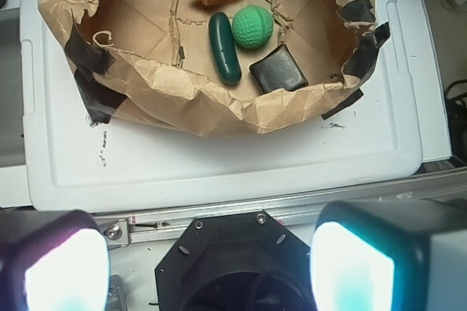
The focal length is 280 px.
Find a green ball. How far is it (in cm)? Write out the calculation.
Location: (252, 22)
Edges: (252, 5), (252, 48)
Size in the image = 48 - 5 = 43 px
True size ~ 4.2 cm
Distance from the camera = focal length * true size / size in the image = 280 * 4.2 / 43 = 27.3 cm
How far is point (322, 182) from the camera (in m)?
0.296
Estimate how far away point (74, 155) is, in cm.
30.3
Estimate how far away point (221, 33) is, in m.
0.289
